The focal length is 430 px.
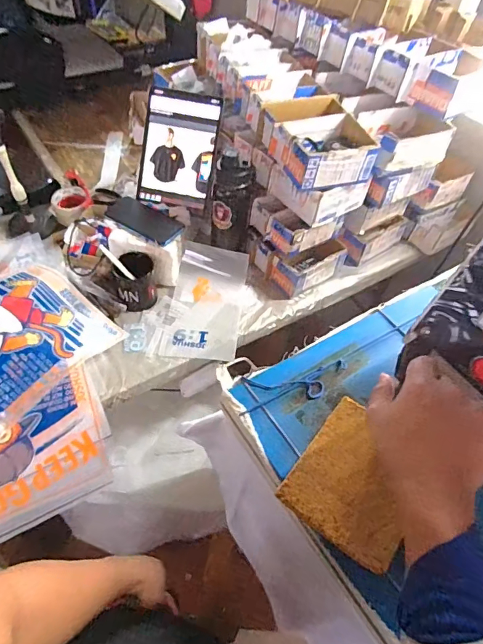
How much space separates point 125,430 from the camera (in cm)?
107.3

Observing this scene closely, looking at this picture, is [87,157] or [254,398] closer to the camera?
[254,398]

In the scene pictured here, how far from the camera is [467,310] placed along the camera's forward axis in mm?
383

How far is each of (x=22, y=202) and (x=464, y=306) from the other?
971mm

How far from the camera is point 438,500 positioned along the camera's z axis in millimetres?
333

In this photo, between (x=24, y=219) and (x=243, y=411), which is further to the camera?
(x=24, y=219)

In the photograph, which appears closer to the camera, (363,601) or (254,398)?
(363,601)

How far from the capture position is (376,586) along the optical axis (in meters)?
0.452

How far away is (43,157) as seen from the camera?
1336 millimetres

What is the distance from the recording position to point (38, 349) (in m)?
0.755

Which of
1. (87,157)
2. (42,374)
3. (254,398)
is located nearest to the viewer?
(254,398)

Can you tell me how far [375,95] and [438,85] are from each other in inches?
5.40

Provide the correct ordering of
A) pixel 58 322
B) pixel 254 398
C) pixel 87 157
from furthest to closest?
pixel 87 157, pixel 58 322, pixel 254 398

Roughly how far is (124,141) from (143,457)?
3.317ft

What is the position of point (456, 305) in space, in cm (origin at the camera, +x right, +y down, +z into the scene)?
(19.5, -1.5, 39.4)

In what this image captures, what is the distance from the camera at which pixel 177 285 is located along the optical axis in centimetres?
97.6

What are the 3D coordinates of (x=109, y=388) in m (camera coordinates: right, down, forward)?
(-0.243, 0.122, 0.800)

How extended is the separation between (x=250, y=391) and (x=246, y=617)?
901mm

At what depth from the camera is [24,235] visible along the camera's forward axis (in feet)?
3.470

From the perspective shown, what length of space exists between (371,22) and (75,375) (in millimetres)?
982

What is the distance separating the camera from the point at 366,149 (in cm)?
78.9

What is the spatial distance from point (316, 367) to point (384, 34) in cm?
80.2

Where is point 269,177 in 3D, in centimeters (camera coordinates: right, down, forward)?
(5.9, -30.3, 90.9)
